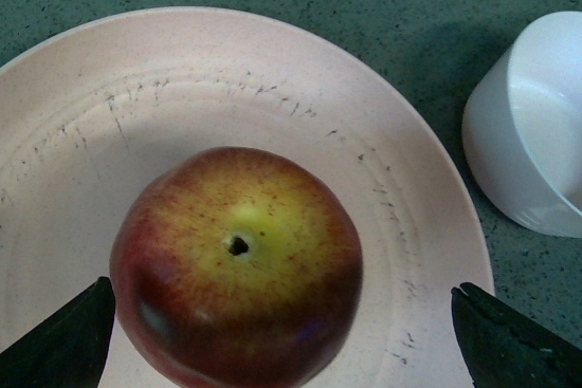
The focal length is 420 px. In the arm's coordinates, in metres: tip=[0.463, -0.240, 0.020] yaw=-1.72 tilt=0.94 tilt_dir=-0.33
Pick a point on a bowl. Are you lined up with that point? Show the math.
Bowl: pixel (533, 190)
Spot straight below the gripper: (278, 296)
Error right in the picture ~ 0.132 m
Error up in the picture ~ 0.059 m
Picture right, in the arm's axes = (cos(yaw), sin(yaw)) = (cos(-1.72), sin(-1.72)) = (-0.149, -0.989)
Picture up, in the arm's axes = (-sin(yaw), cos(yaw)) = (0.989, -0.149)
Move = error right * picture right + error up * picture up = 0.132 * (-0.149, -0.989) + 0.059 * (0.989, -0.149) = (0.039, -0.139) m
New position = tip + move = (0.463, -0.240) + (0.039, -0.139) = (0.502, -0.379) m
Length of the move = sqrt(0.039**2 + (-0.139)**2) = 0.144 m
Lined up (within 0.02 m)? 0.144 >= 0.02, so no
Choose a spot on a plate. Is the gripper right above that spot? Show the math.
Plate: pixel (23, 185)
Spot straight below the gripper: (278, 296)
Error right in the picture ~ -0.080 m
Error up in the picture ~ 0.051 m
Picture right, in the arm's axes = (cos(yaw), sin(yaw)) = (cos(-1.72), sin(-1.72)) = (-0.149, -0.989)
Picture up, in the arm's axes = (-sin(yaw), cos(yaw)) = (0.989, -0.149)
Move = error right * picture right + error up * picture up = -0.080 * (-0.149, -0.989) + 0.051 * (0.989, -0.149) = (0.062, 0.072) m
New position = tip + move = (0.463, -0.240) + (0.062, 0.072) = (0.525, -0.168) m
Length of the move = sqrt(0.062**2 + 0.072**2) = 0.095 m
Lined up (within 0.02 m)? 0.095 >= 0.02, so no
